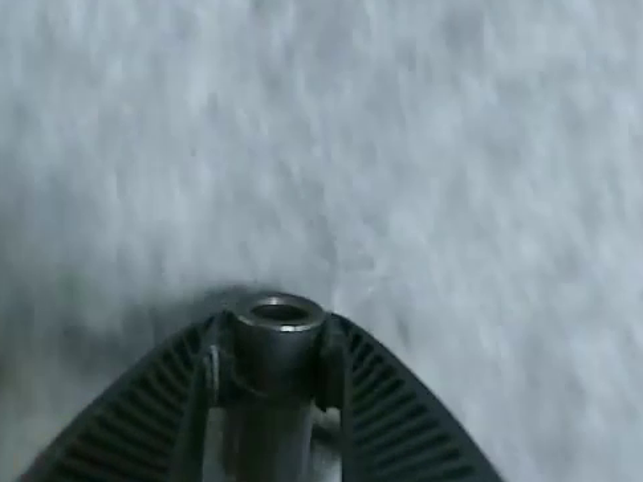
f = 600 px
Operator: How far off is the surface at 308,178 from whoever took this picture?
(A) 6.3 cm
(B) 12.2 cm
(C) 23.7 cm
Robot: B
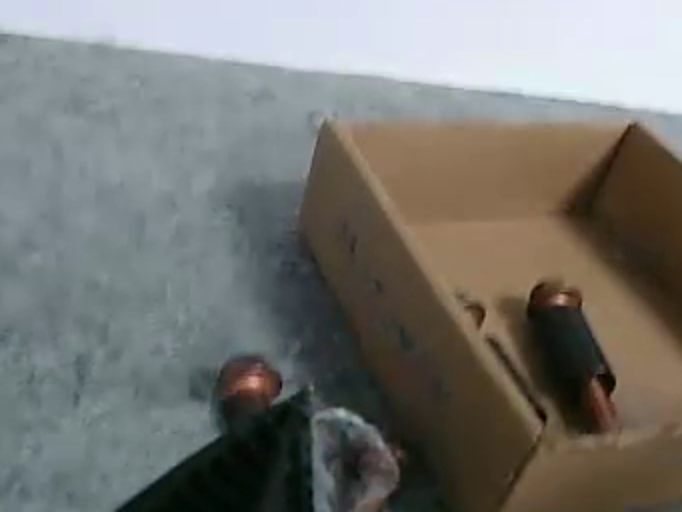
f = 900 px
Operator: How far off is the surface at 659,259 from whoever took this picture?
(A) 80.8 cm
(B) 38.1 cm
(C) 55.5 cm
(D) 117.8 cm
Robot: B
